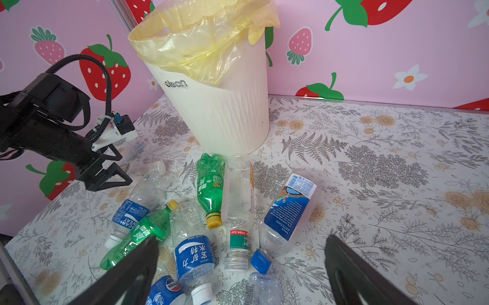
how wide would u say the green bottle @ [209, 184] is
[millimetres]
I'd say 53 mm.
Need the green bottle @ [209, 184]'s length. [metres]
I'd guess 0.156 m.
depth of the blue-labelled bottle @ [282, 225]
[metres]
Somewhere near 0.276 m.
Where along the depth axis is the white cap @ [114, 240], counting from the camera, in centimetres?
The camera is 34.8 cm from the white cap @ [114, 240].
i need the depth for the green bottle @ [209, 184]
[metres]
0.363 m or so.
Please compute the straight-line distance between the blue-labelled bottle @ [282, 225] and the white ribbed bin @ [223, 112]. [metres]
The distance is about 0.222 m.
